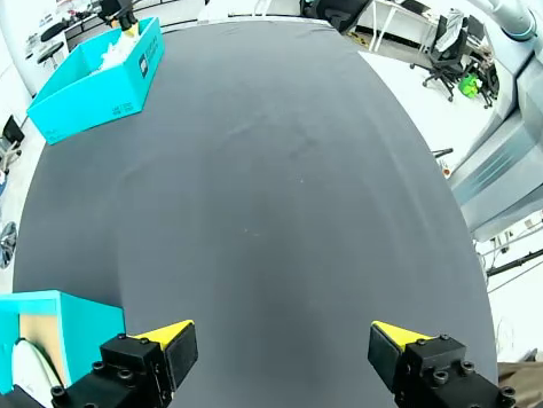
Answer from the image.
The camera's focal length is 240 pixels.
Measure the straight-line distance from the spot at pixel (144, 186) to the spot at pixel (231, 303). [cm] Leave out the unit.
25
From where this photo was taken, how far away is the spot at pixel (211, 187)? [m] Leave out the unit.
0.38
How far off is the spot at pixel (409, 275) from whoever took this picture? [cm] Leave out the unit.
34
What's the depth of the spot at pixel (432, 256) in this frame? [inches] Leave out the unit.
14
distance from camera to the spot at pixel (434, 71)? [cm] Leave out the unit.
217
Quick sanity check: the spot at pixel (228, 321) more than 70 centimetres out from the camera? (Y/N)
N
